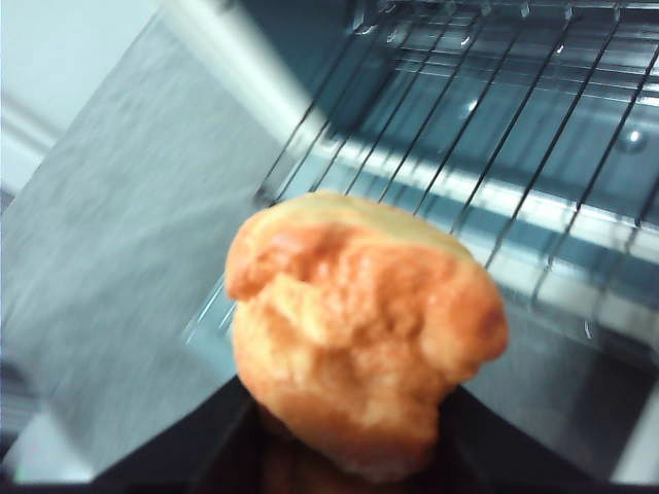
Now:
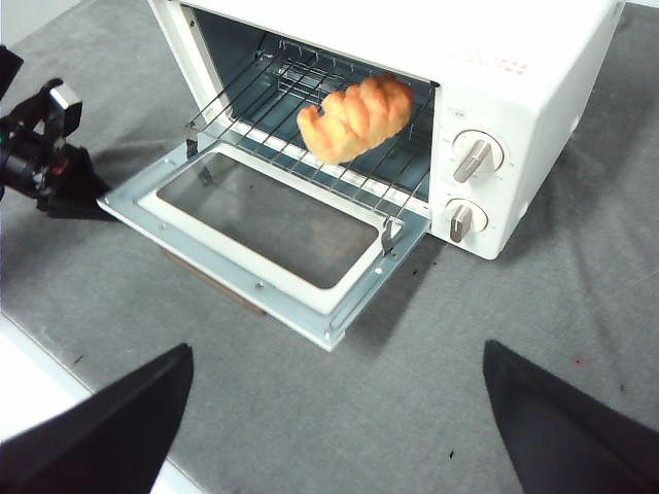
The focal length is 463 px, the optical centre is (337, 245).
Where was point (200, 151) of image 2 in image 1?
hidden
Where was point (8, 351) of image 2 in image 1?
out of view
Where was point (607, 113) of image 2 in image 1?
out of view
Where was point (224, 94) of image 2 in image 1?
[314, 110]
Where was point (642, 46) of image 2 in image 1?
out of view
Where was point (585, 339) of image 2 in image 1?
out of view
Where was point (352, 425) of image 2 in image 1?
out of view
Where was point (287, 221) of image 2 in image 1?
hidden
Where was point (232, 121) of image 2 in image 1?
[336, 146]
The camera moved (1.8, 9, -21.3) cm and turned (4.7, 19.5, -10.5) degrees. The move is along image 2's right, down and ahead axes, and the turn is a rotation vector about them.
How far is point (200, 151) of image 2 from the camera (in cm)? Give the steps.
Match in image 1: hidden, so can't triangulate
Depth ≈ 54.1 cm
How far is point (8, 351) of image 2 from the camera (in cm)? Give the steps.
Match in image 1: out of view, so can't triangulate
Depth ≈ 45.5 cm
